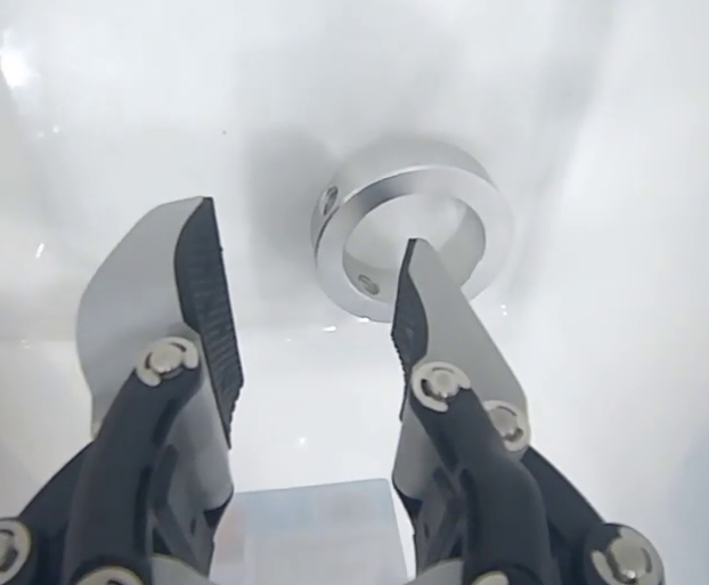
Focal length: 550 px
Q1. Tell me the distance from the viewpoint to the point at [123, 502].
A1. I'd estimate 7.1cm.

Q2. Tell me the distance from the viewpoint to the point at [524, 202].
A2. I'd estimate 15.7cm.

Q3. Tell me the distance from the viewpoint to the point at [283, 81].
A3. I'd estimate 12.3cm.

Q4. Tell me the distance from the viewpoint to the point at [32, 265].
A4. I'd estimate 14.5cm.

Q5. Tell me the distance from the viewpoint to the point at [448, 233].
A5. I'd estimate 15.8cm.

